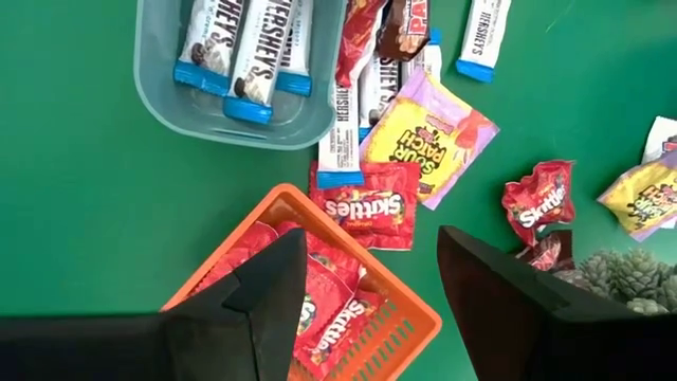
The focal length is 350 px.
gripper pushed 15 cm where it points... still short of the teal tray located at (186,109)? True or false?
false
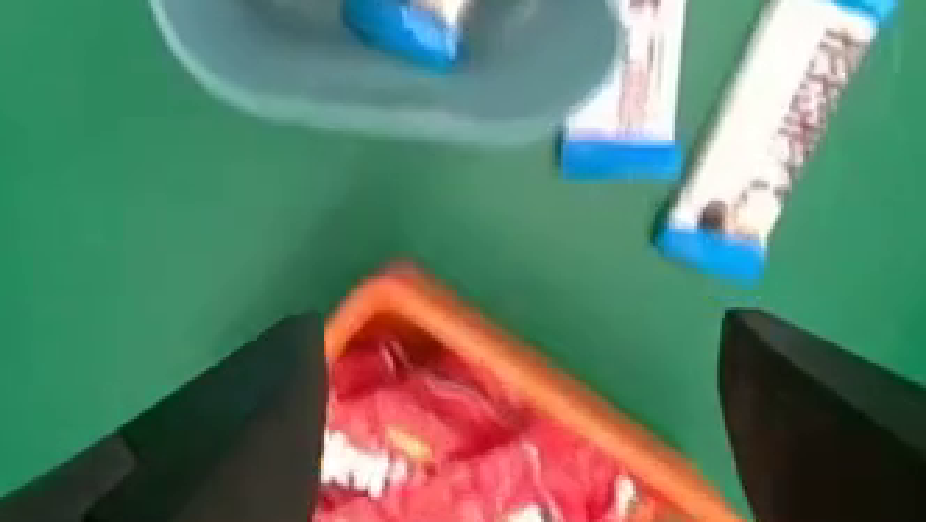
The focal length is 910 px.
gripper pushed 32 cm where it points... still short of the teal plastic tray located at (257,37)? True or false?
false
